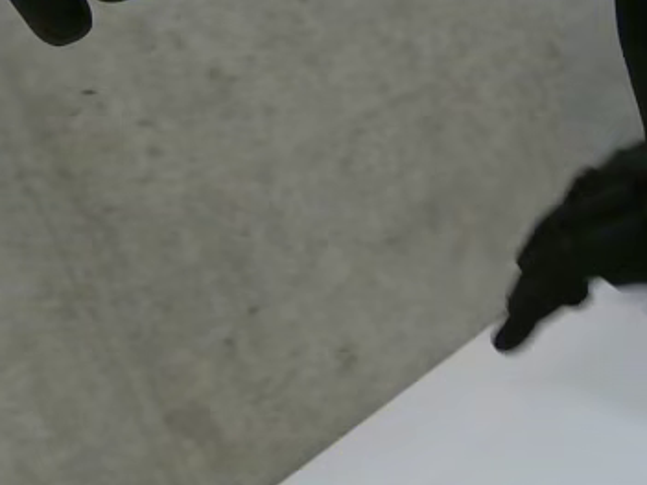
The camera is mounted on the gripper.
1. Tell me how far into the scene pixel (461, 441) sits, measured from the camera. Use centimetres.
65.6
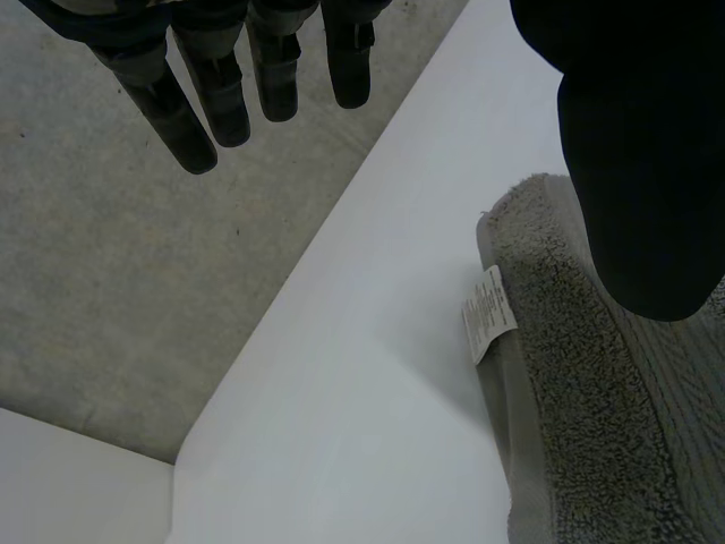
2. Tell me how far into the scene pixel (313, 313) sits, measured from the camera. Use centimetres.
52.6
